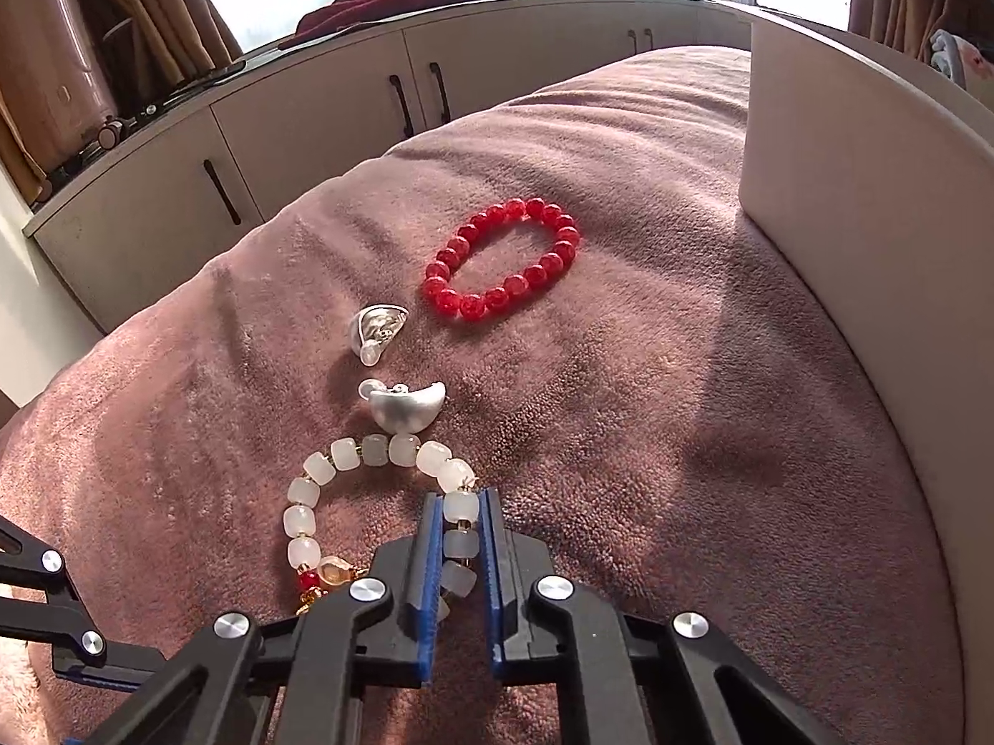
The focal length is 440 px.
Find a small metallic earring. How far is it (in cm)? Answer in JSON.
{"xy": [373, 327], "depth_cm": 16.6}
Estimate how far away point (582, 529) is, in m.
0.111
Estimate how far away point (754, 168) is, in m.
0.142
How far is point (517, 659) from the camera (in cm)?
6.5
